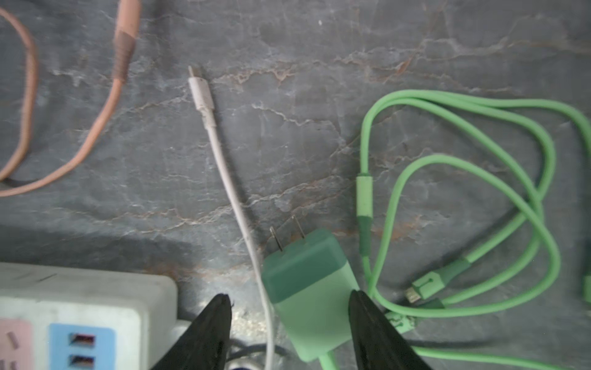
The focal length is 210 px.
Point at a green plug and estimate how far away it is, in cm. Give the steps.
Pixel: (310, 288)
Opposite edges: (277, 314), (353, 274)
Size in the image = sqrt((353 - 277)^2 + (314 - 274)^2) = 86 px
Actual size ≈ 4.0 cm
Distance = focal length * actual size / size in the image = 210 * 4.0 / 86 = 9.8 cm
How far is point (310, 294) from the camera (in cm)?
9.8
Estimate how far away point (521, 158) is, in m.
0.117
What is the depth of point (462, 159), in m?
0.118
